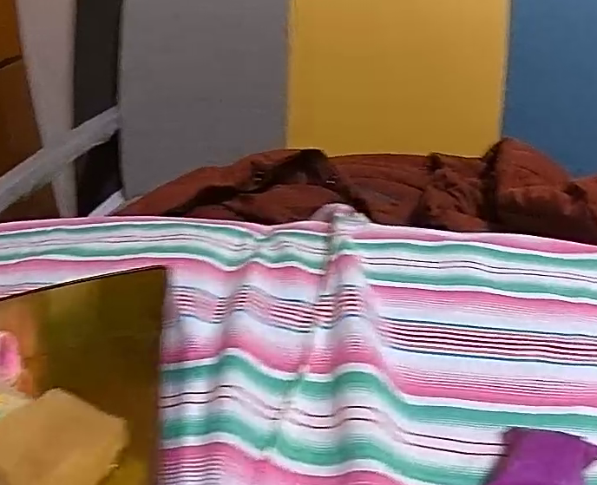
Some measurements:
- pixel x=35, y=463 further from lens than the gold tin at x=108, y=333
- no
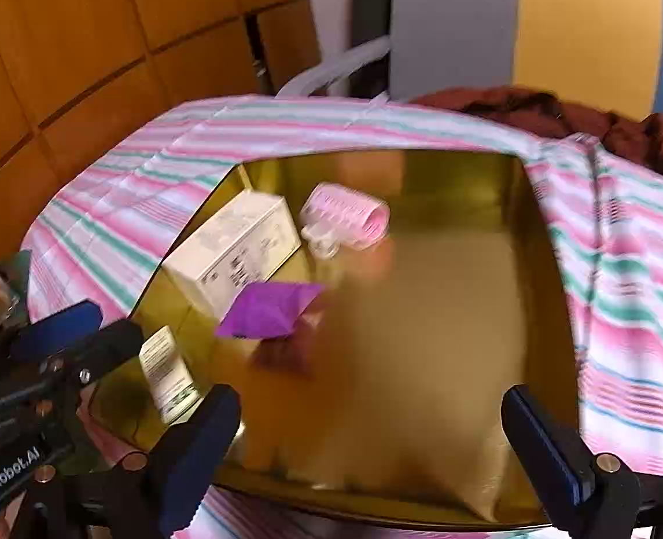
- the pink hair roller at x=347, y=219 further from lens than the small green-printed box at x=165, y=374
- yes
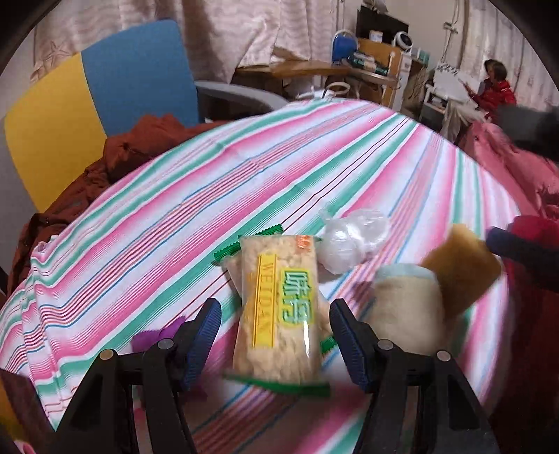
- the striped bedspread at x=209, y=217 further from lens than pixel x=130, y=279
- yes
